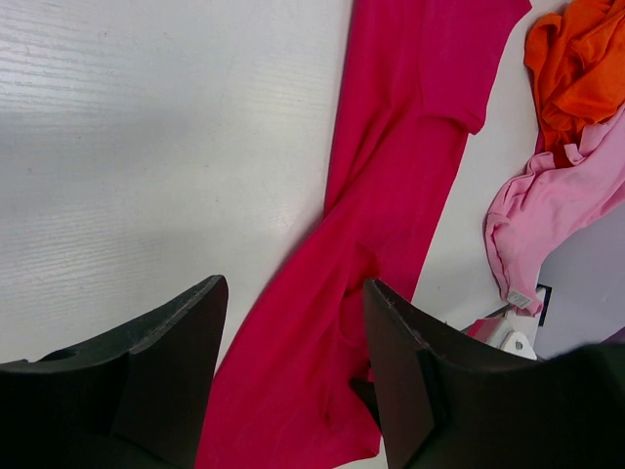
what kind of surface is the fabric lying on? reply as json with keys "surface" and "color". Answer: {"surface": "smooth flat tabletop", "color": "white"}
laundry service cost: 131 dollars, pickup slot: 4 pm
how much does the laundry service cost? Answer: 131 dollars
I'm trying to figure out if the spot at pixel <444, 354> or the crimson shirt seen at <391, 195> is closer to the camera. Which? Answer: spot at pixel <444, 354>
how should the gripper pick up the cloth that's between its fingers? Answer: pinch a fold gently and lift slowly
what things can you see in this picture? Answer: crimson cloth, orange cloth, light pink cloth, black gripper fingers
